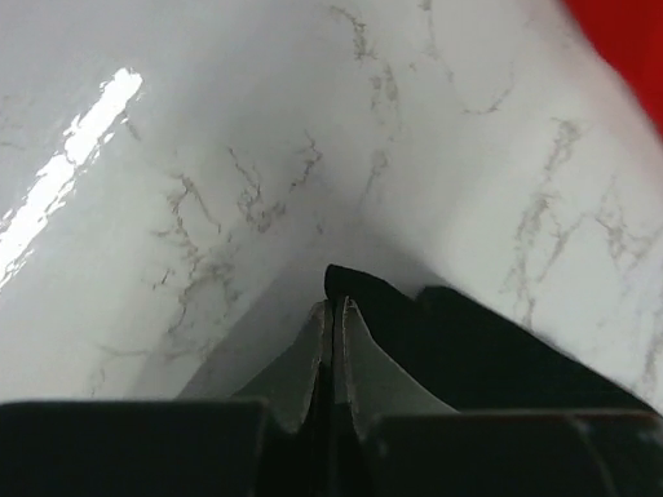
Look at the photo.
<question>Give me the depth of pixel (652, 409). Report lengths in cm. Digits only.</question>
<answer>29.7</answer>
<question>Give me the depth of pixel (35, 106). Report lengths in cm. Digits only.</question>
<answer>15.9</answer>
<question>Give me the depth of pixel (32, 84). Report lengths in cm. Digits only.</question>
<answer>15.7</answer>
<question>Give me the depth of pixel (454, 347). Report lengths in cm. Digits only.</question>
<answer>24.1</answer>
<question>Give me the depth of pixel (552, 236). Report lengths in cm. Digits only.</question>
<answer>23.1</answer>
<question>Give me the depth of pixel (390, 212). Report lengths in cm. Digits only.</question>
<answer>20.5</answer>
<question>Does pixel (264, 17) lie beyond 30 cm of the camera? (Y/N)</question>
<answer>N</answer>
